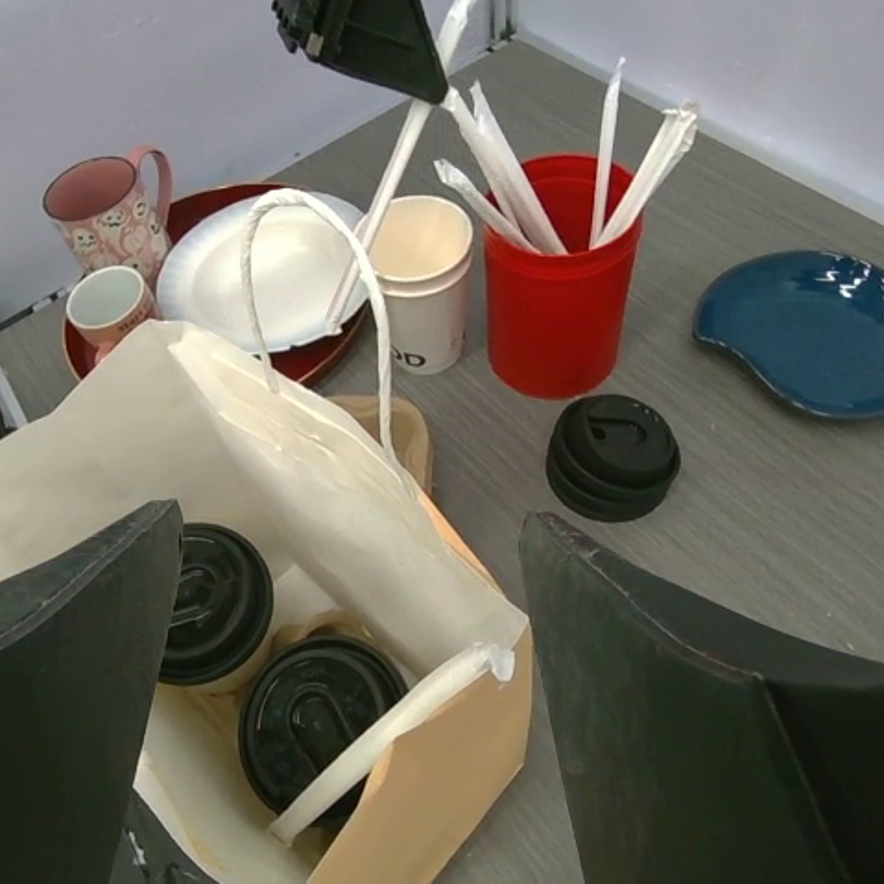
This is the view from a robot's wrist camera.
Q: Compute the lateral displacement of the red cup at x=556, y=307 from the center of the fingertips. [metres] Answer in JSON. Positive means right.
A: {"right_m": 0.135}
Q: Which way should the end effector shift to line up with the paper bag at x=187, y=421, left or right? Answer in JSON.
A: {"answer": "left"}
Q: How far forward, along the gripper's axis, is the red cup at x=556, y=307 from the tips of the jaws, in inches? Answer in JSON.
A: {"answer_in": 12.0}
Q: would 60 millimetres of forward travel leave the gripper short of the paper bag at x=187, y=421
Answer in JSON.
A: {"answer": true}
